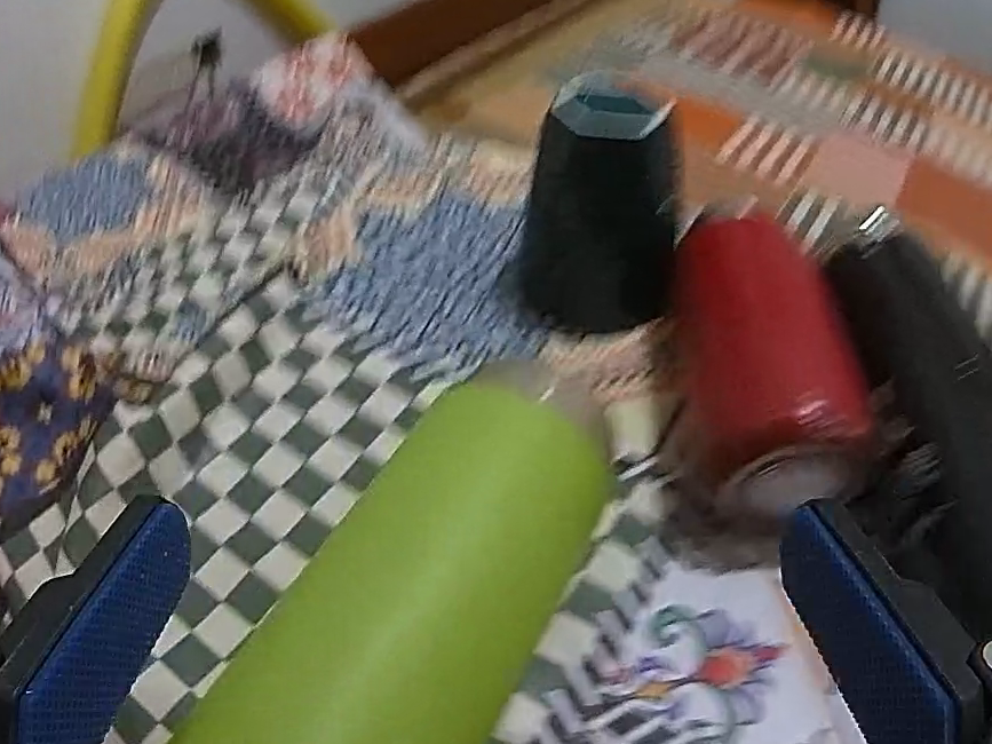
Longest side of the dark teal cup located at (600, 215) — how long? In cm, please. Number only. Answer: 10.0
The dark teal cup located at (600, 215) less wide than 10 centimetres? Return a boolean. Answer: True
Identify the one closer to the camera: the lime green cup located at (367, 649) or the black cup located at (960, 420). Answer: lime green cup
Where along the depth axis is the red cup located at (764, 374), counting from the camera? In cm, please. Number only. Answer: 19.6
